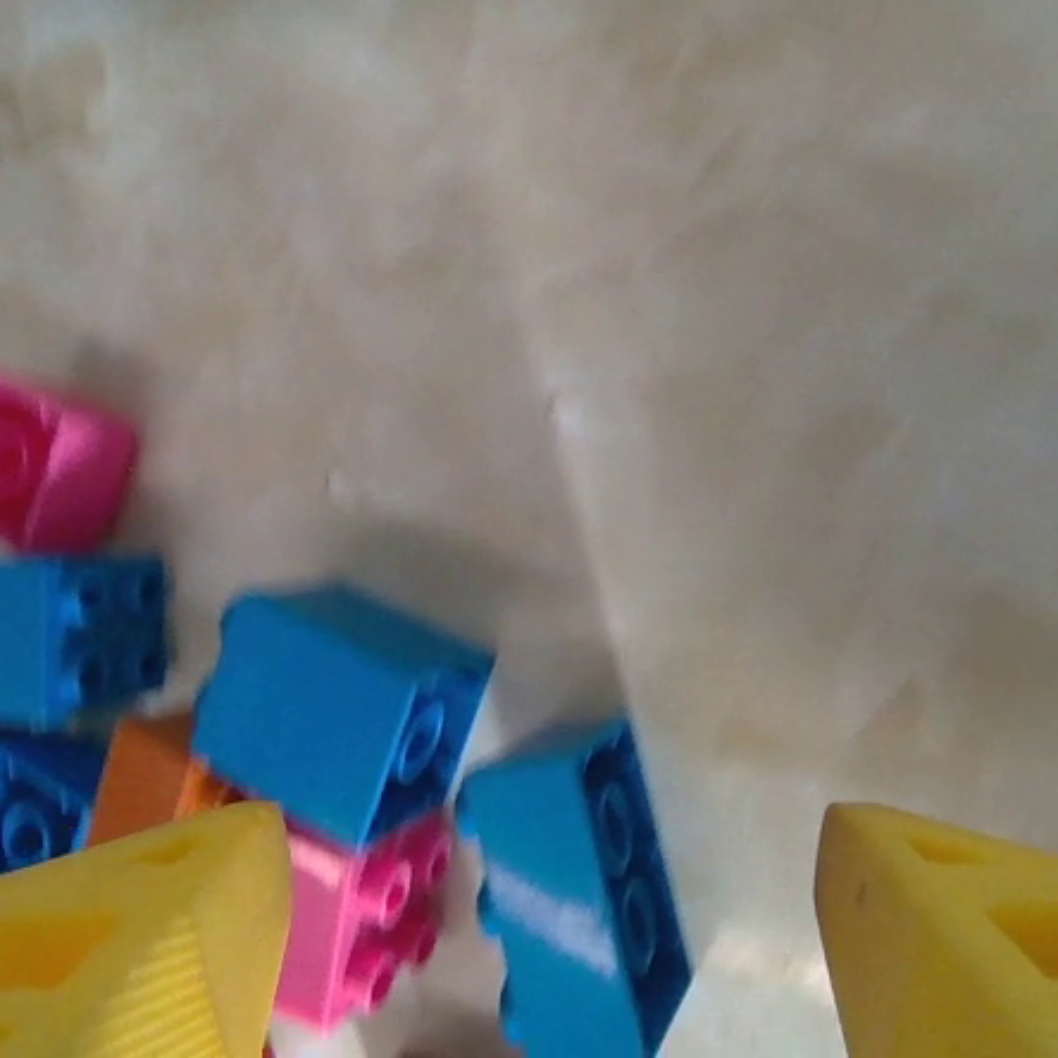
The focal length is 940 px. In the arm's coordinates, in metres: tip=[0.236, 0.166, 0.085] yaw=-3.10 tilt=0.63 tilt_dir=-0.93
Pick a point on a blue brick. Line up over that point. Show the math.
Blue brick: pixel (575, 897)
Spot straight below the gripper: (719, 721)
Gap right in the image: about -0.016 m
Gap up in the image: about -0.022 m
Image right, in the arm's axes = (cos(yaw), sin(yaw)) = (cos(-3.10), sin(-3.10)) = (-0.999, -0.042)
Image up, in the arm's axes = (-sin(yaw), cos(yaw)) = (0.042, -0.999)
Move = gap right * image right + gap up * image up = -0.016 * (-0.999, -0.042) + (-0.022) * (0.042, -0.999) = (0.015, 0.023) m
Target = tip + move = (0.236, 0.166) + (0.015, 0.023) = (0.251, 0.189) m
Distance to move = sqrt(0.015^2 + 0.023^2) = 0.027 m
Lined up to begin with (within 0.02 m)? 0.027 >= 0.02, so no
